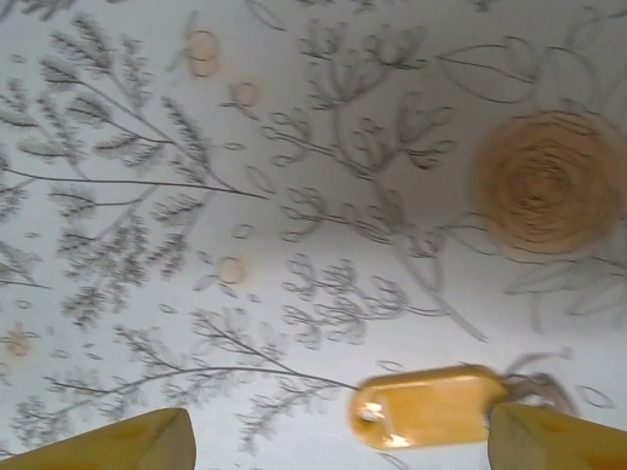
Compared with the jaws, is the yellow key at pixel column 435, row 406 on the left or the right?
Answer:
right
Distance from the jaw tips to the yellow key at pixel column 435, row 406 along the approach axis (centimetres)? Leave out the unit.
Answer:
3.9
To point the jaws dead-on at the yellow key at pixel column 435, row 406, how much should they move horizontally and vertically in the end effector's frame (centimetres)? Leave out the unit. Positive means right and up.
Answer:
[2.9, -3.2]
